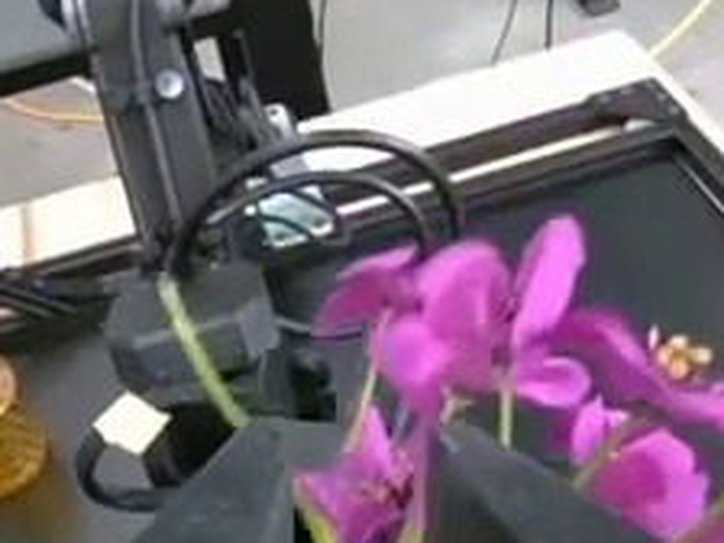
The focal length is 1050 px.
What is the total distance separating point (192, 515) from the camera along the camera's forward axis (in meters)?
0.079

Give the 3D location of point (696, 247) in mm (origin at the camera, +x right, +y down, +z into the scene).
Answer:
(242, -18, 787)

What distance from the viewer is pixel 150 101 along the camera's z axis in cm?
44.0

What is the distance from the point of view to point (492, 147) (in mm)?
887

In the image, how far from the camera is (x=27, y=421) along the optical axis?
0.696m

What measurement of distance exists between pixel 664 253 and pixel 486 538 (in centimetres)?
73.2

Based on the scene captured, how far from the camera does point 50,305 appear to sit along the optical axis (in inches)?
31.43

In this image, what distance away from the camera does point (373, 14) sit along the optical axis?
110.46 inches

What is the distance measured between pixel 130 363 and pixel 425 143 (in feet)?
1.894

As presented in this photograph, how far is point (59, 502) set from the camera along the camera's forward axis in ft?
2.270

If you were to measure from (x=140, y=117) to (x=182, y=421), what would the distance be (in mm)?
140

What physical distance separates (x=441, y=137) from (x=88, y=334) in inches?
13.59

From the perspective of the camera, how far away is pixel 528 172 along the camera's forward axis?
0.858 meters

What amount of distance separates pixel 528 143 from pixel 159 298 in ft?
1.832

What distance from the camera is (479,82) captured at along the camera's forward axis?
0.977 metres

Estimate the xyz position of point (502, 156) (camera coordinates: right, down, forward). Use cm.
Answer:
(11.4, -9.5, 88.2)

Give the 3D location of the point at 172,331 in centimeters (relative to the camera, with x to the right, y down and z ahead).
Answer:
(-6.7, 2.1, 36.4)
